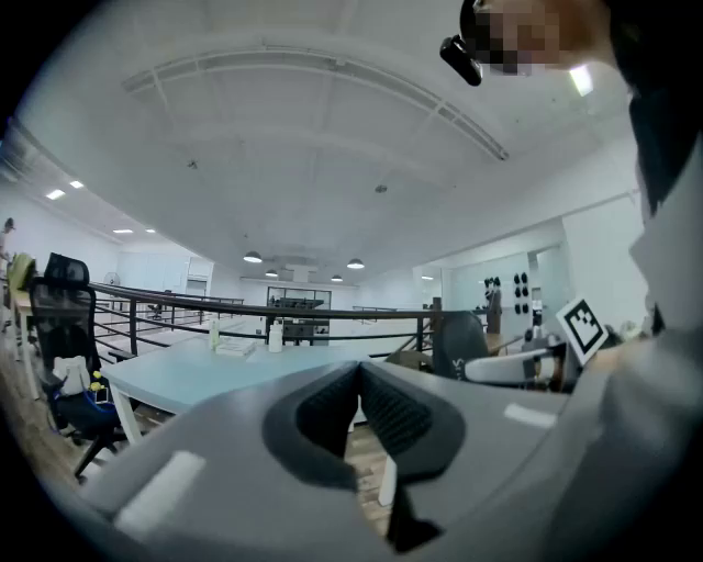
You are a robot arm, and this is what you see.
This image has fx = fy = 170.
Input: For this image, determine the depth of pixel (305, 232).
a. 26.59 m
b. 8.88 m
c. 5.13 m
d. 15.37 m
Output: c
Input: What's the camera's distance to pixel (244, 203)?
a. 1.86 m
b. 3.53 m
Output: b
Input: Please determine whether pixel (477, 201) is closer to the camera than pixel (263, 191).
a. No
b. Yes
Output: b
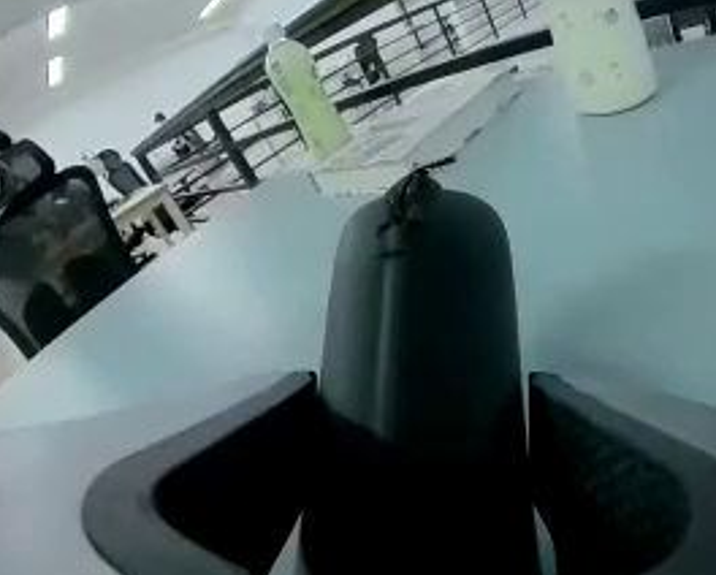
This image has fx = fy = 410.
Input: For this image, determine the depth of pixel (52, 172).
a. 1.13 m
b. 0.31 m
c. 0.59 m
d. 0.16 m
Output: a
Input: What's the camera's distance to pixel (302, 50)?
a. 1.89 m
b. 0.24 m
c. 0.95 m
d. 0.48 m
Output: d
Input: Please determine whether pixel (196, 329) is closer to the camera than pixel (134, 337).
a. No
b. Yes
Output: b
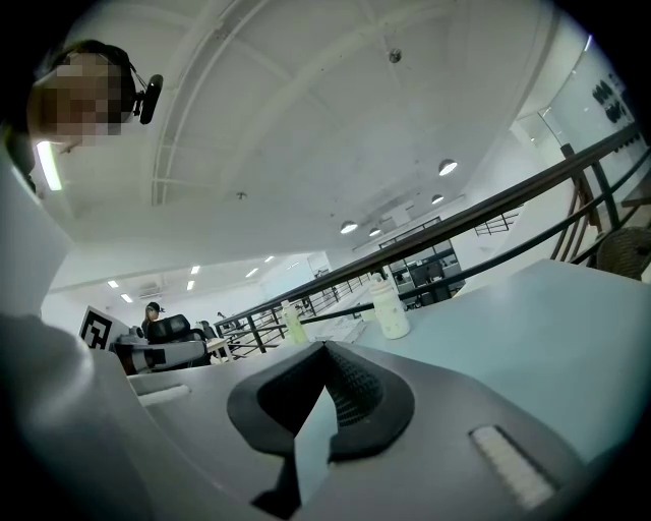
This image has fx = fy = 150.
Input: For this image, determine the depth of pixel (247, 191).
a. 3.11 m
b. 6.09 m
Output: a
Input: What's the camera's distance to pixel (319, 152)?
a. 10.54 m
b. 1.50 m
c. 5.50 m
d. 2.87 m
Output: d
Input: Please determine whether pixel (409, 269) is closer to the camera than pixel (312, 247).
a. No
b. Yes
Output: a
